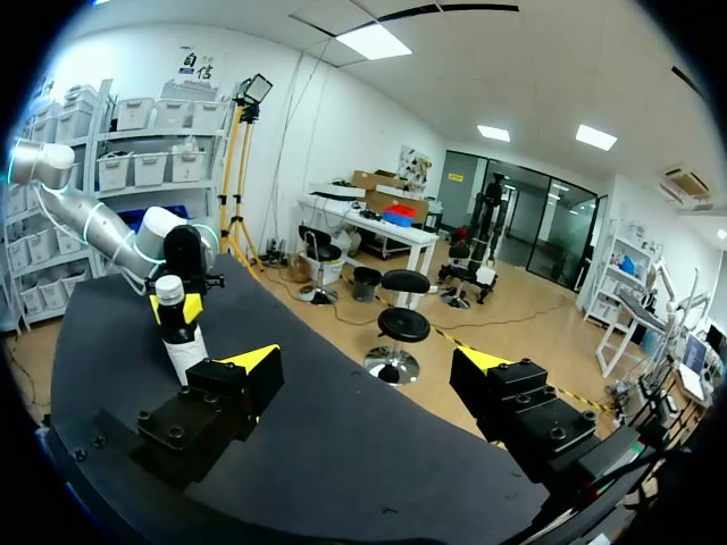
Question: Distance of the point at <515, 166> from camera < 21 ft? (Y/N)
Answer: Y

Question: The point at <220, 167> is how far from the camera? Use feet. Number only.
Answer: 4.8

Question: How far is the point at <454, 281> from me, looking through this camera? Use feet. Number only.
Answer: 9.5

